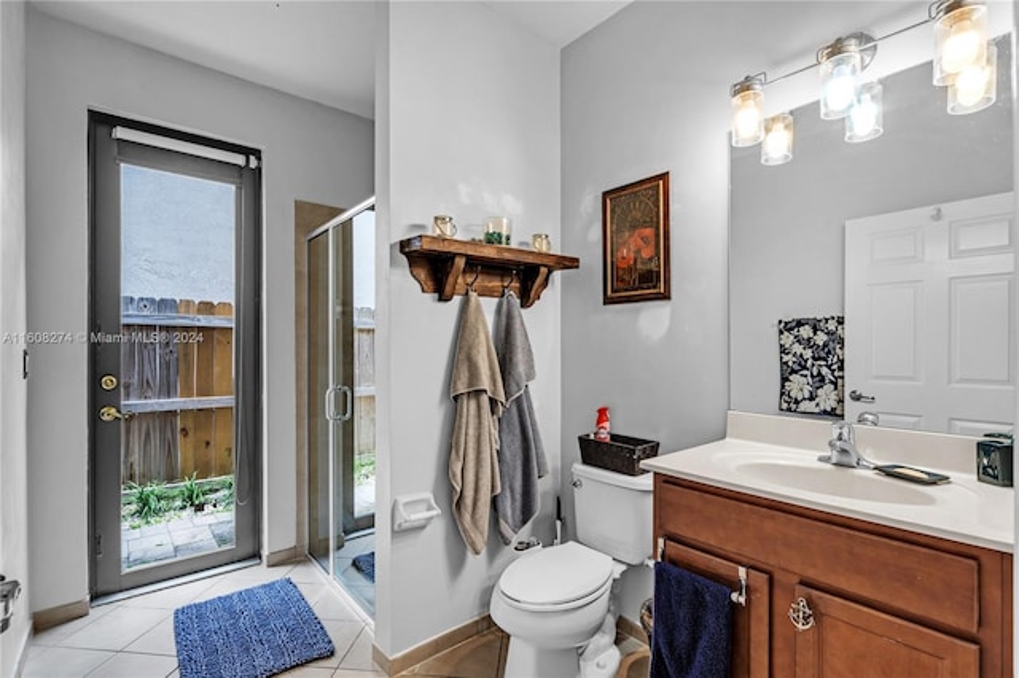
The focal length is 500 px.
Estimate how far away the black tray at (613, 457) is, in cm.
195.2
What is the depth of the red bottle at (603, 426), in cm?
209.8
